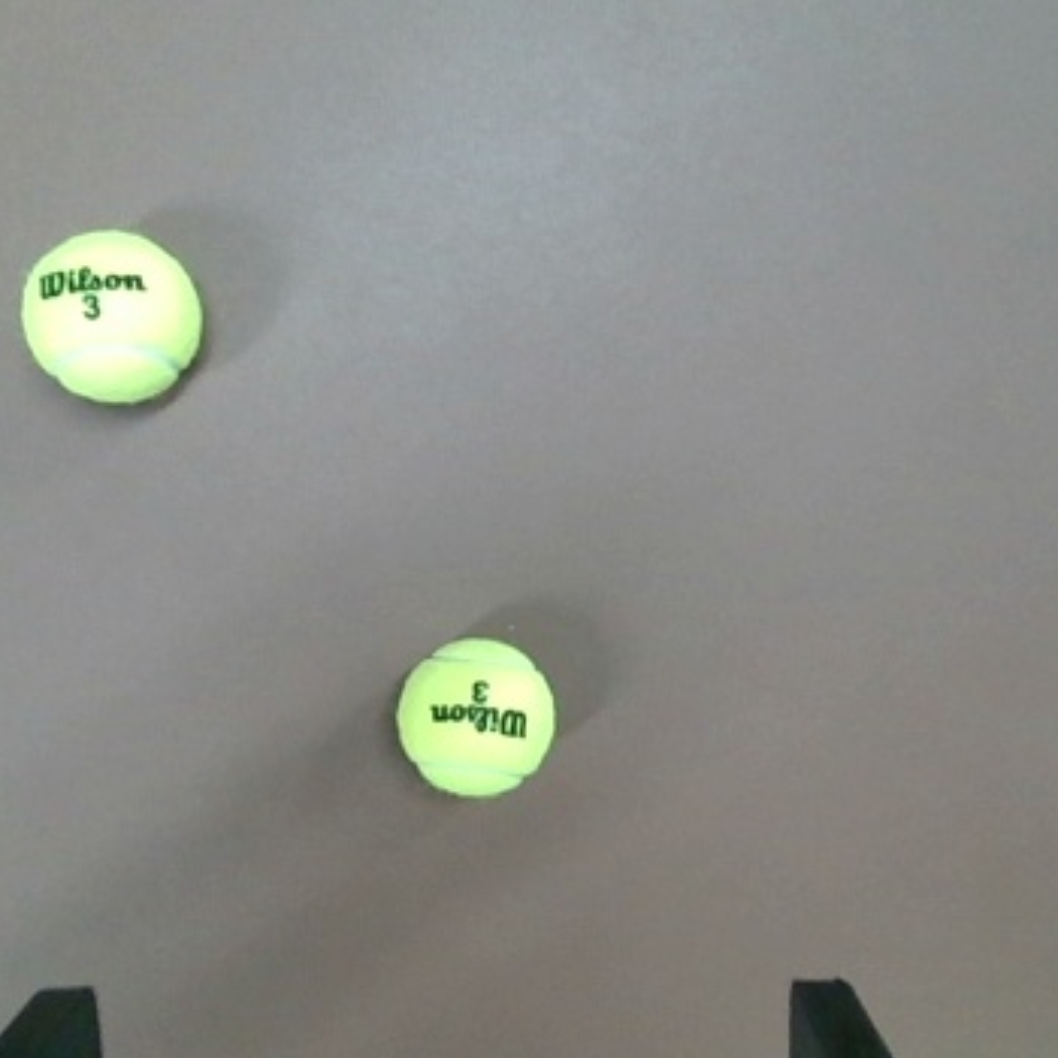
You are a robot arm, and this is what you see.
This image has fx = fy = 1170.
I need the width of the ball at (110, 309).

6.6 cm

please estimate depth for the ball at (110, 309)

44.8 cm

